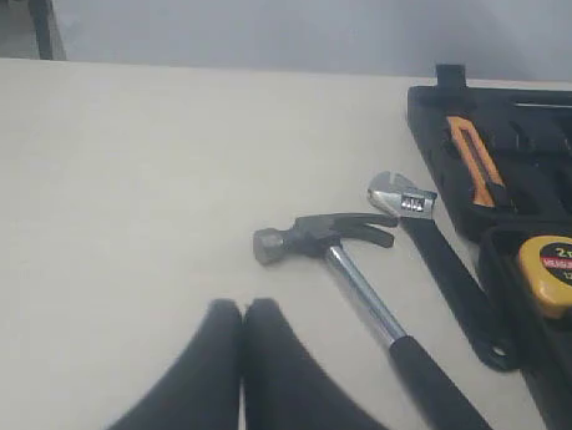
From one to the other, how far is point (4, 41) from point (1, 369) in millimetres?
2424

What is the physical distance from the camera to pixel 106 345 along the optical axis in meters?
0.343

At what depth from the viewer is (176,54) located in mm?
757

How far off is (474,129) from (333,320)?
0.683 ft

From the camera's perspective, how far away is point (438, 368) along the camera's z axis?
32.5cm

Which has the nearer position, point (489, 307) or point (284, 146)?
point (489, 307)

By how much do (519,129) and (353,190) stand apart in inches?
5.39

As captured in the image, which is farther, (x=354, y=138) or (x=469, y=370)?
(x=354, y=138)

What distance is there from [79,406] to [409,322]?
0.186 meters

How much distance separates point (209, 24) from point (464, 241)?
45.4 cm

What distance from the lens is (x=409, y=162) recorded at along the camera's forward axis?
1.589 ft

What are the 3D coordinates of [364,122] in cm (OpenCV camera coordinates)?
(6.7, -8.0, 53.1)

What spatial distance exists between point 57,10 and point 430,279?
578mm

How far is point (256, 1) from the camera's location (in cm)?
70.8

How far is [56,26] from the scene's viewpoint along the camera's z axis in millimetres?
752

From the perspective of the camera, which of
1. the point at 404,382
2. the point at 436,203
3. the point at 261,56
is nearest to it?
the point at 404,382

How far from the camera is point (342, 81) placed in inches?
23.20

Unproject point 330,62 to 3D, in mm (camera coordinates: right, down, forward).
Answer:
(55, -187, 753)

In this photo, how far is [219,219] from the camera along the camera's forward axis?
427mm

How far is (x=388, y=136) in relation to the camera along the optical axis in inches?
20.30

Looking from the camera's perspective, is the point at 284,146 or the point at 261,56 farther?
the point at 261,56

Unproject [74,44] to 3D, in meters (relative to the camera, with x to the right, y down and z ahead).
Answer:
(-0.267, -0.216, 0.755)

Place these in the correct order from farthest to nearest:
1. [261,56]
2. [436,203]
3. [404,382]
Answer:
[261,56]
[436,203]
[404,382]
